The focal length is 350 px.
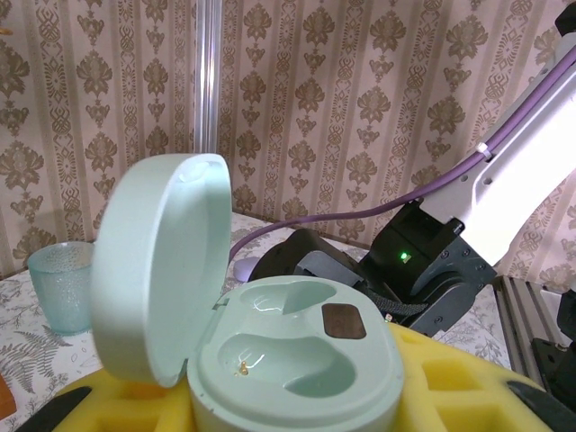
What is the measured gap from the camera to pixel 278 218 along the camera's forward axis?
0.886 meters

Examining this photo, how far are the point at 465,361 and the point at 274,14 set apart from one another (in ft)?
2.680

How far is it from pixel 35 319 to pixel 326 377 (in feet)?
1.709

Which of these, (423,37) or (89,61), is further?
(423,37)

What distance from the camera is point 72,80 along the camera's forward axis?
55.9 cm

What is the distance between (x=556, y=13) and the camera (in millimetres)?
563

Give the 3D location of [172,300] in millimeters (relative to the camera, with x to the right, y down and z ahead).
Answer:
(-22, 15, 65)

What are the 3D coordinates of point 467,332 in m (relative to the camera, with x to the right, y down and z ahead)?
(0.267, 0.175, 0.526)

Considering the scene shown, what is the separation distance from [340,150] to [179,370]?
741 mm

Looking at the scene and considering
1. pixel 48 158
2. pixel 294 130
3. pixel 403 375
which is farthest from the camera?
pixel 294 130

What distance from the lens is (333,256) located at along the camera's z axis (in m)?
0.245

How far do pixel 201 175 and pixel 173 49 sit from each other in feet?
2.551

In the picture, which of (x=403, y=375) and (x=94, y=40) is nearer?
(x=403, y=375)

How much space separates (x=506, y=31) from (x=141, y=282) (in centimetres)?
74.9

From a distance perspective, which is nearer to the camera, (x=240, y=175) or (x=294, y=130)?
(x=294, y=130)

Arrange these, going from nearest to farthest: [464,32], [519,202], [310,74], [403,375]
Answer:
[403,375] → [519,202] → [464,32] → [310,74]

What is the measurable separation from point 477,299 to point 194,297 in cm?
65.7

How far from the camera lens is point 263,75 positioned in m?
0.790

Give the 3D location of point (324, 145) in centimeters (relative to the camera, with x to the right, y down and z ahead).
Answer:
(7.4, -15.9, 78.2)

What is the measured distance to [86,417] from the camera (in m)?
0.054

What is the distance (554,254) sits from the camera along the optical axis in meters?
0.664

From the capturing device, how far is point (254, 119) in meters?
0.832

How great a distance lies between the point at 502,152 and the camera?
0.247 m
